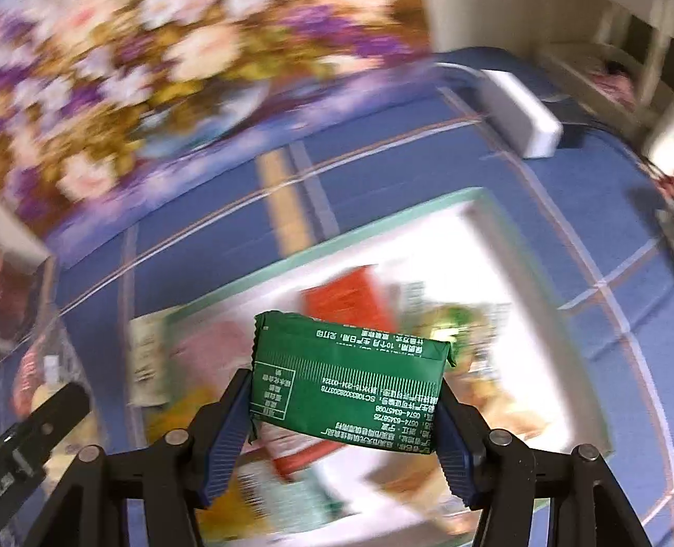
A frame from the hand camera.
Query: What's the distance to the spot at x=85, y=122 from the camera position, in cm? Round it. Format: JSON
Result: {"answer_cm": 24}
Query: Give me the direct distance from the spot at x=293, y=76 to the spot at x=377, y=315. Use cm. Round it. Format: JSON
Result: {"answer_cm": 26}
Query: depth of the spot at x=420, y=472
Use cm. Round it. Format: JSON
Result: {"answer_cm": 16}
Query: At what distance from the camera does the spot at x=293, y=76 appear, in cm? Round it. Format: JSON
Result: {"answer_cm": 29}
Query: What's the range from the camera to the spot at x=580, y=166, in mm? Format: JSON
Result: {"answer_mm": 256}
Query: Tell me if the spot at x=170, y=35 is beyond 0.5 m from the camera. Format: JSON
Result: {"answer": false}
